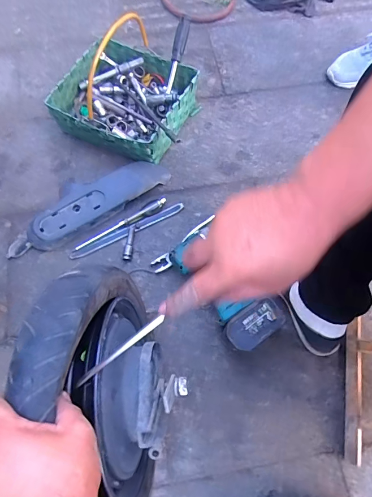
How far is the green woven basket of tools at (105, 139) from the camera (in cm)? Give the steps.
Edges: (62, 79), (184, 124)
True size ~ 34.7 cm
Size in the image = sqrt((184 - 62)**2 + (124 - 79)**2) = 130 px
Focal length ~ 330 px
Distance from the camera = focal length * true size / size in the image = 330 * 34.7 / 130 = 88.1 cm
